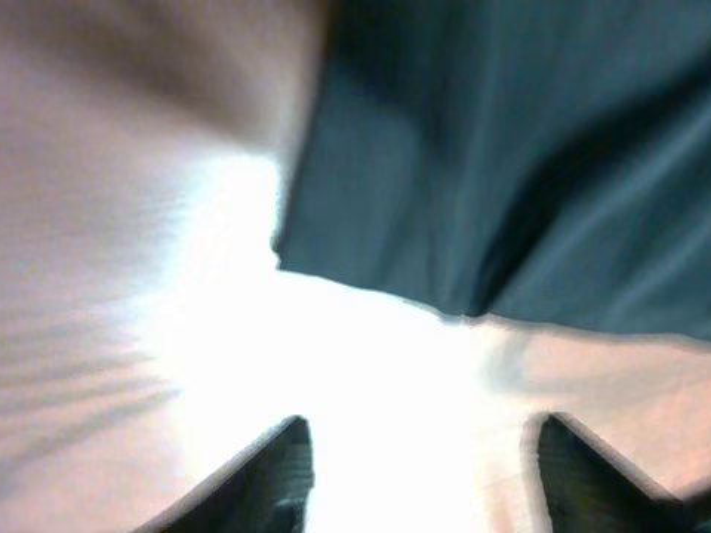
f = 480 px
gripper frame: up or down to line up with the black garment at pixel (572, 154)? up
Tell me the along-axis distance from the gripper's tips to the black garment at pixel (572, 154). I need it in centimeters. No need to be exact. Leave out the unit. 10
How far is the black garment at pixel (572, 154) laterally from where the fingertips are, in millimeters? right by 54
